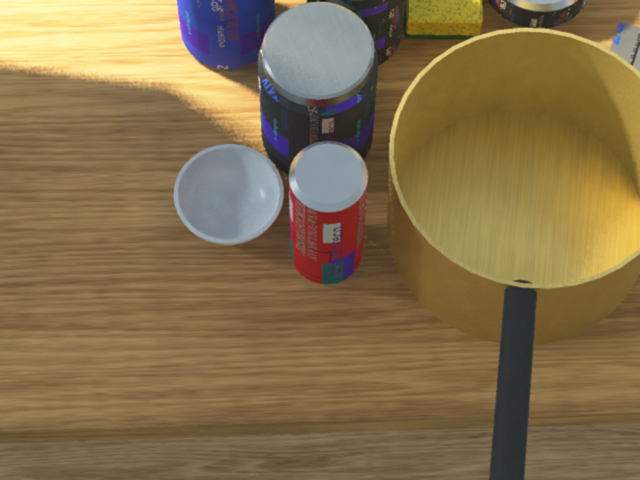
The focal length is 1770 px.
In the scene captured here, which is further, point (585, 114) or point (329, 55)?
point (585, 114)

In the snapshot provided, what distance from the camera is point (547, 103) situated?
4.394 feet

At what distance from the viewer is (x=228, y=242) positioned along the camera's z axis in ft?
4.210

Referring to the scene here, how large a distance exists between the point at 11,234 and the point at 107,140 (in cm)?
10.3

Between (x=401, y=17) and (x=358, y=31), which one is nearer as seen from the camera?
(x=358, y=31)

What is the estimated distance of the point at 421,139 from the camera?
1331 millimetres

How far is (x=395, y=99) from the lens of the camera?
136.2cm

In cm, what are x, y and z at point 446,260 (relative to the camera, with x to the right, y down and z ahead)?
(8.5, 1.4, 118.8)

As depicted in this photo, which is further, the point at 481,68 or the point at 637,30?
the point at 637,30

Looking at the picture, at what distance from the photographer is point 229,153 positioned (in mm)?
1320

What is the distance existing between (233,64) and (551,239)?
0.277 m

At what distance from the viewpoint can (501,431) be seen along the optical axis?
111.5cm

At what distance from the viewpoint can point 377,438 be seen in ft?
7.121

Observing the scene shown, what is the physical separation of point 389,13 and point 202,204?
0.198 m

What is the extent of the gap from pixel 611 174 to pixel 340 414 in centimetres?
27.8

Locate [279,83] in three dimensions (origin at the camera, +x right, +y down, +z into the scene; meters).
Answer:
(-0.028, -0.108, 1.220)

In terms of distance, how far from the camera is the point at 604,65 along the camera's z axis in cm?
126.2
